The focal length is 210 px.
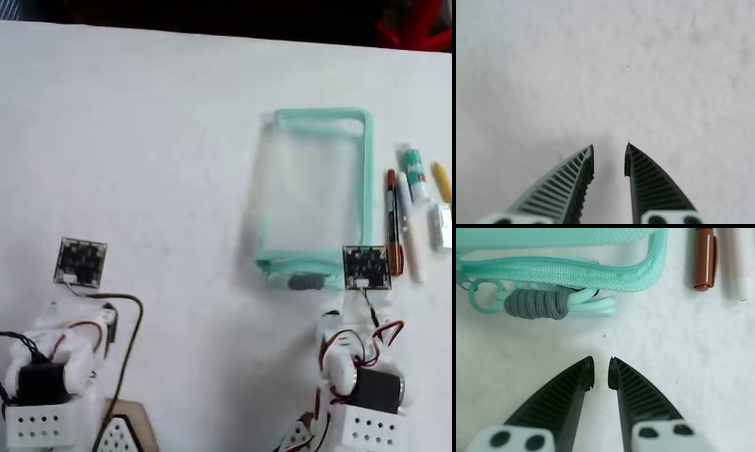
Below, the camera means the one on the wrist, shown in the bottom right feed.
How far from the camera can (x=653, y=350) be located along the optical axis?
175 mm

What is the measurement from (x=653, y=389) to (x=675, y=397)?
7.9cm

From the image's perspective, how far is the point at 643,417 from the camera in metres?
0.085

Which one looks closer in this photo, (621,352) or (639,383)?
(639,383)

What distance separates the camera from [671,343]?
0.580 ft

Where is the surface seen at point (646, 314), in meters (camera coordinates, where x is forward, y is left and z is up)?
(0.177, -0.031, 0.022)

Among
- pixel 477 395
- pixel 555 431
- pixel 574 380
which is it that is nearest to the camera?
pixel 555 431

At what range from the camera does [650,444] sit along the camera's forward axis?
0.071 metres

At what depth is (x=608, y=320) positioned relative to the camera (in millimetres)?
174

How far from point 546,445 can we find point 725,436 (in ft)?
0.527

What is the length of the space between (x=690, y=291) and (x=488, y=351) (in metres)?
0.173

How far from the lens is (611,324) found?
174 mm

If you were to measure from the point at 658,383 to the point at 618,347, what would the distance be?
0.146ft

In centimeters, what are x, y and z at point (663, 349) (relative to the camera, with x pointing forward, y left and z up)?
(17.6, -4.5, -0.8)

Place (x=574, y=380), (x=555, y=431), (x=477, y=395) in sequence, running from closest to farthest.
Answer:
1. (x=555, y=431)
2. (x=574, y=380)
3. (x=477, y=395)

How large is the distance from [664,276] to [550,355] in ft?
0.381

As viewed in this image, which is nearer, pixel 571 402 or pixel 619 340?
pixel 571 402

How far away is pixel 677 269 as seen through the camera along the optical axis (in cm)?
18.2

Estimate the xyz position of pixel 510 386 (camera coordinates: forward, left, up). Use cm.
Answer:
(16.6, 7.8, -3.6)

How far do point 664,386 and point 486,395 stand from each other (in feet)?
0.464

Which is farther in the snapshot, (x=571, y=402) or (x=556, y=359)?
(x=556, y=359)

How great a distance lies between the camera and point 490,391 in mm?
165

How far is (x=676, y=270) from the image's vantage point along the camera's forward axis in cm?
18.2
